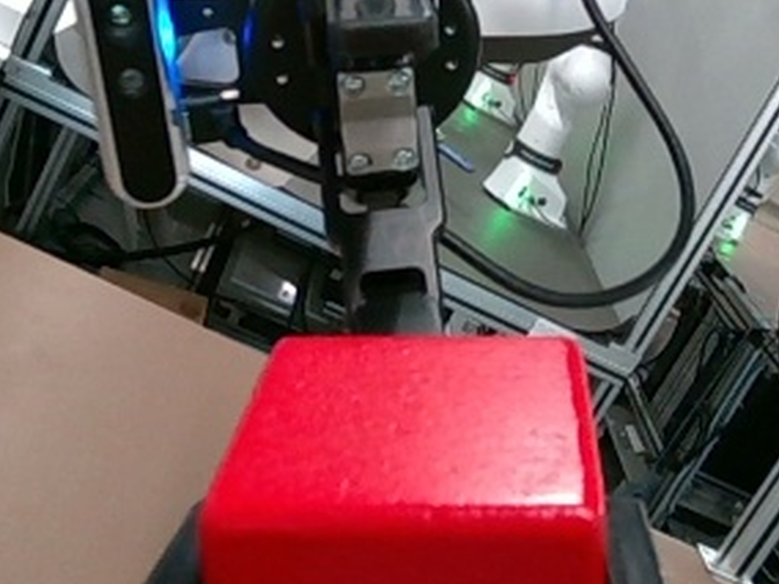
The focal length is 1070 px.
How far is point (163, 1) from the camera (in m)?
0.314
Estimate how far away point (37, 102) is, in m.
1.578
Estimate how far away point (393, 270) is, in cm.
36.3
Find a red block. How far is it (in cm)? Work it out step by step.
Location: (407, 505)
Edge pixels: (204, 568), (604, 568)
Apparent span = 604 − 204 = 400 px
Real span ≈ 4.7 cm
Distance from the camera = focal length × real span / apparent span = 1070 × 4.7 / 400 = 12.6 cm
